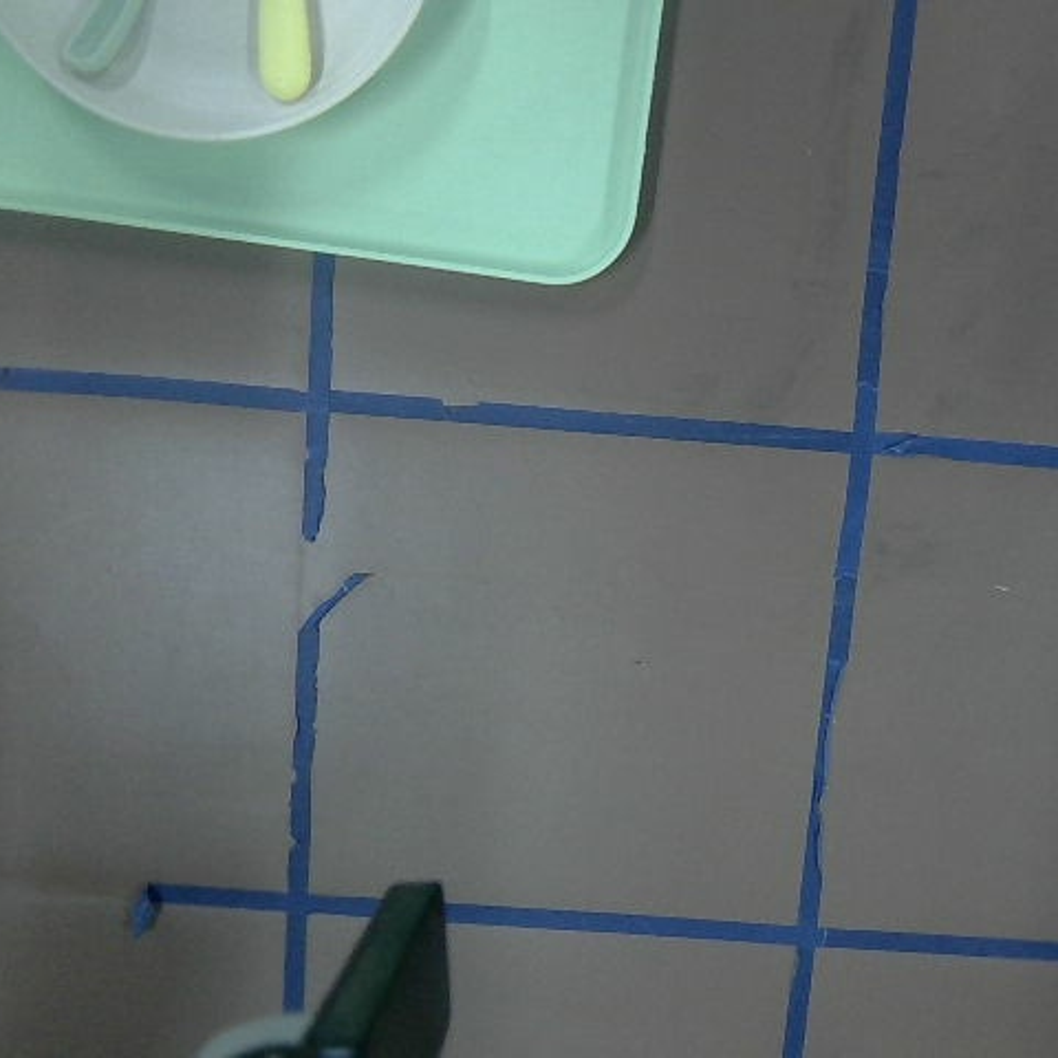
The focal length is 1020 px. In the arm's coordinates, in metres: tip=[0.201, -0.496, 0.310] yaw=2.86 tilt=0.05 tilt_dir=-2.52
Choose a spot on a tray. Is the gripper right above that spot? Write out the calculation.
Tray: at (486, 155)
Spot straight below the gripper: (685, 613)
Offset right in the picture: about -0.083 m
Offset up in the picture: about 0.205 m
Picture right, in the arm's axes = (cos(yaw), sin(yaw)) = (cos(2.86), sin(2.86)) = (-0.961, 0.278)
Picture up, in the arm's axes = (-sin(yaw), cos(yaw)) = (-0.278, -0.961)
Move = offset right * picture right + offset up * picture up = -0.083 * (-0.961, 0.278) + 0.205 * (-0.278, -0.961) = (0.023, -0.220) m
Target = tip + move = (0.201, -0.496) + (0.023, -0.220) = (0.224, -0.716) m
Distance to move = sqrt(0.023^2 + (-0.220)^2) = 0.221 m
Lined up (within 0.02 m)? 0.221 >= 0.02, so no
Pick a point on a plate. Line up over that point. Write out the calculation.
Plate: at (181, 82)
Spot straight below the gripper: (685, 613)
Offset right in the picture: about -0.211 m
Offset up in the picture: about 0.238 m
Picture right, in the arm's axes = (cos(yaw), sin(yaw)) = (cos(2.86), sin(2.86)) = (-0.961, 0.278)
Picture up, in the arm's axes = (-sin(yaw), cos(yaw)) = (-0.278, -0.961)
Move = offset right * picture right + offset up * picture up = -0.211 * (-0.961, 0.278) + 0.238 * (-0.278, -0.961) = (0.137, -0.287) m
Target = tip + move = (0.201, -0.496) + (0.137, -0.287) = (0.338, -0.783) m
Distance to move = sqrt(0.137^2 + (-0.287)^2) = 0.318 m
Already lined up (within 0.02 m)? 0.318 >= 0.02, so no
